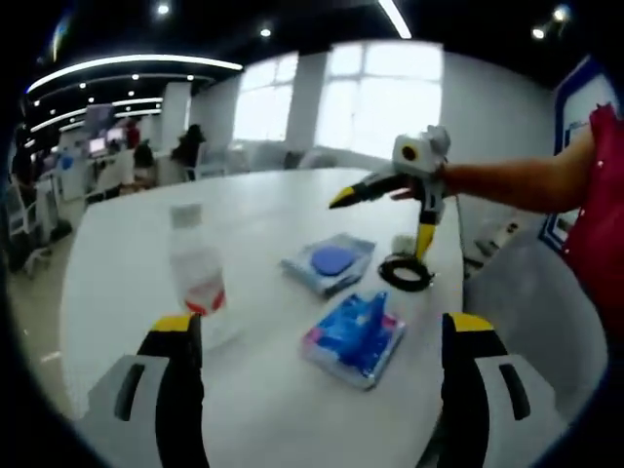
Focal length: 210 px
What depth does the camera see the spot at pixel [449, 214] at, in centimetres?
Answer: About 102.5 centimetres
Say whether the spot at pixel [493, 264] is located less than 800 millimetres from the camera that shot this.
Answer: Yes
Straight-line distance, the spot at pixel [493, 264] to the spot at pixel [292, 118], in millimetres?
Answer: About 3484 millimetres
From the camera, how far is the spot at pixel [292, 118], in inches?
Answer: About 122.2 inches
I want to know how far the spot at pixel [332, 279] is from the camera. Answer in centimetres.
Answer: About 36.0 centimetres
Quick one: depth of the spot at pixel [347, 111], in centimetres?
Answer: About 256.5 centimetres
